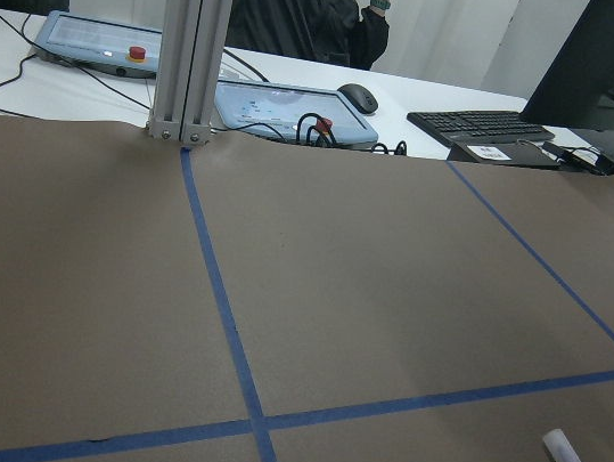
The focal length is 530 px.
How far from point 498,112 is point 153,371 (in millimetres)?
1273

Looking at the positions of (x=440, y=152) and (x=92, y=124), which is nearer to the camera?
(x=92, y=124)

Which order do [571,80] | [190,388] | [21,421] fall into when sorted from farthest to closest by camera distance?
1. [571,80]
2. [190,388]
3. [21,421]

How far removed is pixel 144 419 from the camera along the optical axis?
0.33m

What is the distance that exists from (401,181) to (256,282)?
309mm

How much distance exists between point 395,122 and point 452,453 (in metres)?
0.91

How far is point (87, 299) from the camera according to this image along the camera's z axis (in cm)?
39.5

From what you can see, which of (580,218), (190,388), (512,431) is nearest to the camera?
(190,388)

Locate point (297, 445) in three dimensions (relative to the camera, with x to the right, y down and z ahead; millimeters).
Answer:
(-6, 138, 343)

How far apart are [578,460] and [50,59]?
0.99m

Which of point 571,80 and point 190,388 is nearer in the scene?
point 190,388

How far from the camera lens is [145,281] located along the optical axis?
0.43 m

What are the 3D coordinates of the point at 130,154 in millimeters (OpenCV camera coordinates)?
(-190, -82, 572)

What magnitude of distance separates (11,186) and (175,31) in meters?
0.22

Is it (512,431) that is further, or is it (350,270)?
(350,270)

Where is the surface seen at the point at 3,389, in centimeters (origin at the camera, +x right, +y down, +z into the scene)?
(-18.2, 9.5, 32.2)

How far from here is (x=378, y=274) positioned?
0.52 m

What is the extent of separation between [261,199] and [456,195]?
286 mm

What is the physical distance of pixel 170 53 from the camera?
1.811ft

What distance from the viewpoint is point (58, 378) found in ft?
1.11

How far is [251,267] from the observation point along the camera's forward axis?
47.5 centimetres

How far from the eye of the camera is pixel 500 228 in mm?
663

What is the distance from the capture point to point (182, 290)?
16.87 inches
